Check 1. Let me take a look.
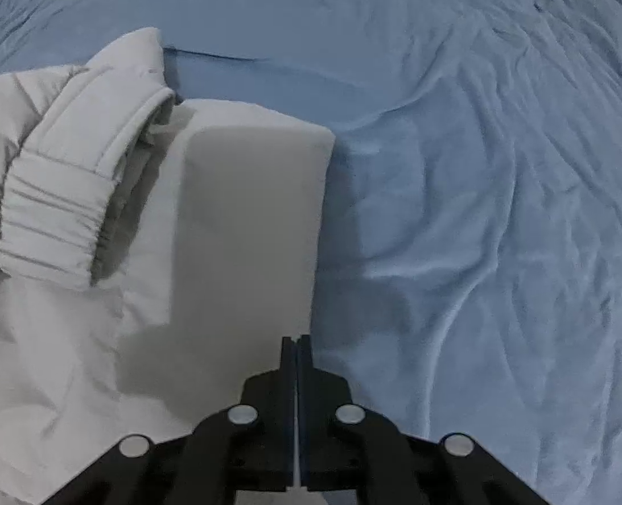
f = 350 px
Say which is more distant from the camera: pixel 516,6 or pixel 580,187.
Pixel 516,6 is the more distant one.
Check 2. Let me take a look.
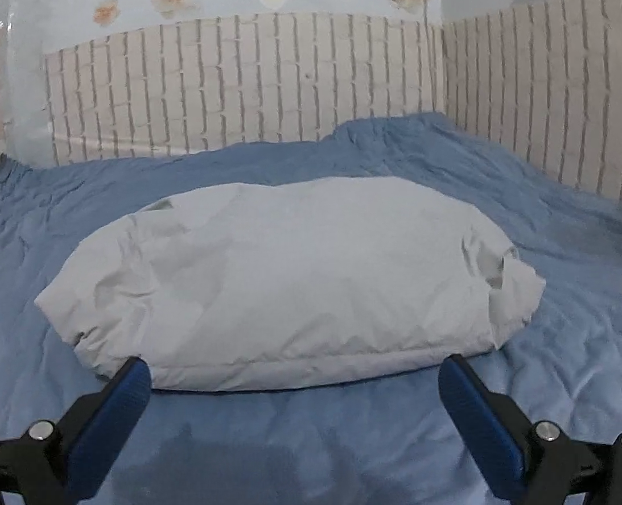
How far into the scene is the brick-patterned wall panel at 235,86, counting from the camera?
It's roughly 1.302 meters from the lens.
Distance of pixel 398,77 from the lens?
I'd estimate 1.403 meters.
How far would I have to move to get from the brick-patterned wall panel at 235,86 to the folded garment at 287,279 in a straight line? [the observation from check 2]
Approximately 1.277 meters.
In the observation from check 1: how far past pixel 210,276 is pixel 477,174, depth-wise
Roughly 0.083 meters farther from the camera.
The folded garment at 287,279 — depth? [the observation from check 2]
Close to 0.275 meters.
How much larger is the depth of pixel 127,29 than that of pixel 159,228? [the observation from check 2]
0.747 meters farther.
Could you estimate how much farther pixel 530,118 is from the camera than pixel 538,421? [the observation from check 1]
Around 0.107 meters deeper.
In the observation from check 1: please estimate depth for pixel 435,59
That's 0.296 meters.
